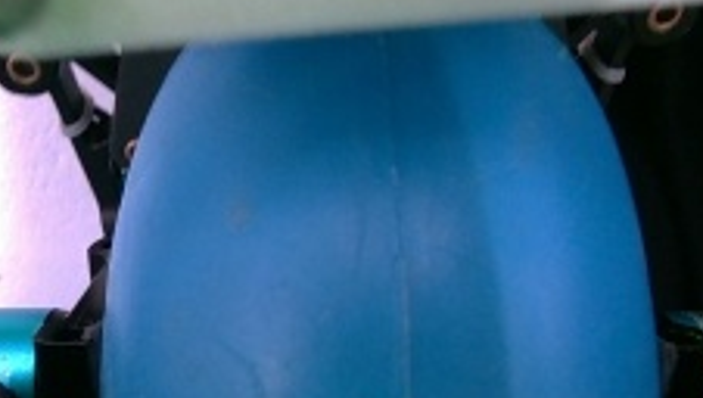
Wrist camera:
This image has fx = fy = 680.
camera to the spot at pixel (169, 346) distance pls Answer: about 6.2 cm
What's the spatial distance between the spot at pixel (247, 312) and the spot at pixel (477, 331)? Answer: about 2.1 cm
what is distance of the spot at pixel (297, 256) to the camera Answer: about 6.2 cm
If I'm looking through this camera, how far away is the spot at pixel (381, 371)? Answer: about 6.0 cm
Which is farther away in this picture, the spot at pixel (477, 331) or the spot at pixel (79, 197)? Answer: the spot at pixel (79, 197)
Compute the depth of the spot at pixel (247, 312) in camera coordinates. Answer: about 6.1 cm
